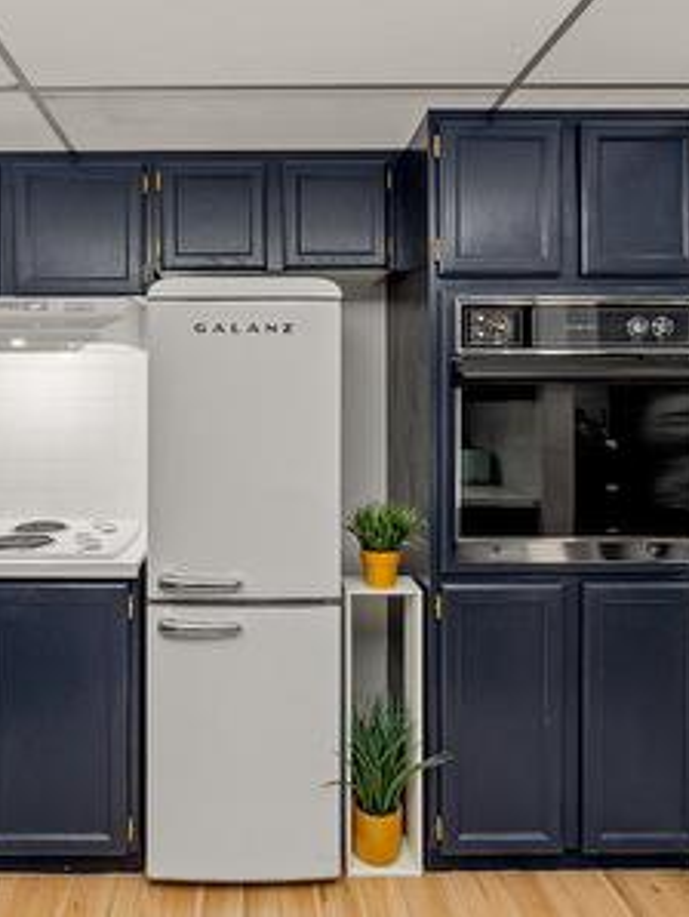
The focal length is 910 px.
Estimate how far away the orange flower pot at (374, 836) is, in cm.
277.0
